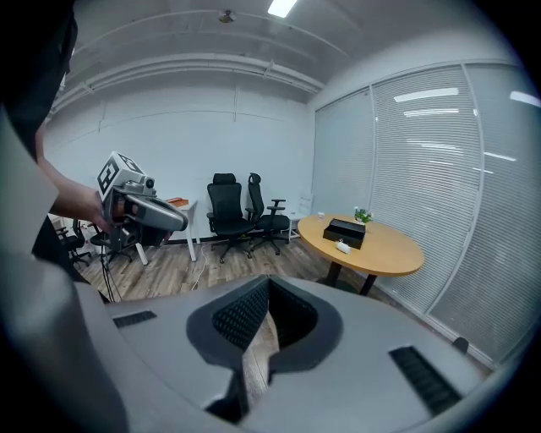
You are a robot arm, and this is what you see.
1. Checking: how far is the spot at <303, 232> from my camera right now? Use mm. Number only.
845
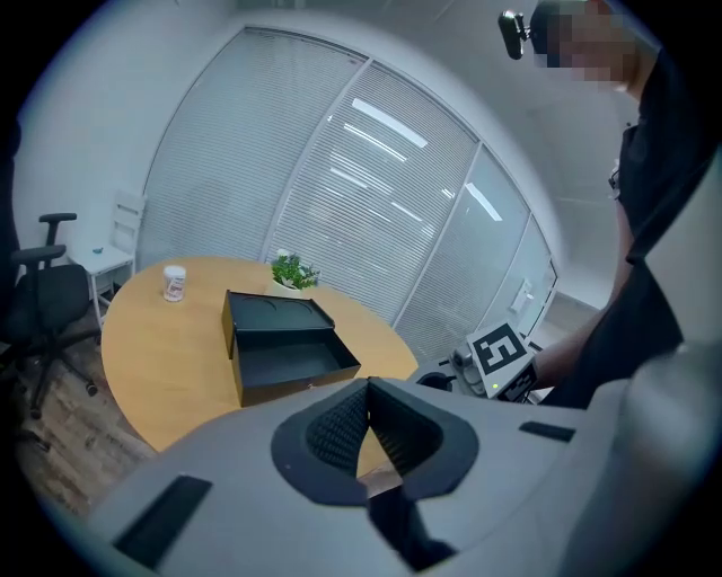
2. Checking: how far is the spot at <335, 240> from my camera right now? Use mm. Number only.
1054
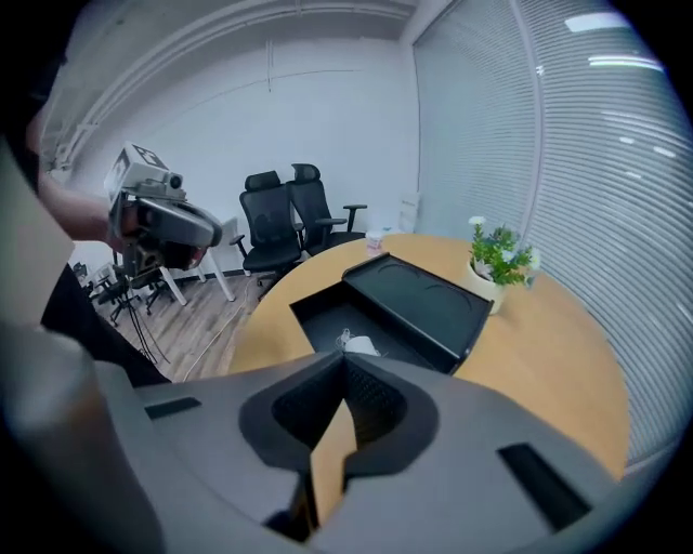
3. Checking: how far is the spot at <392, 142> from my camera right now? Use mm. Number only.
1276
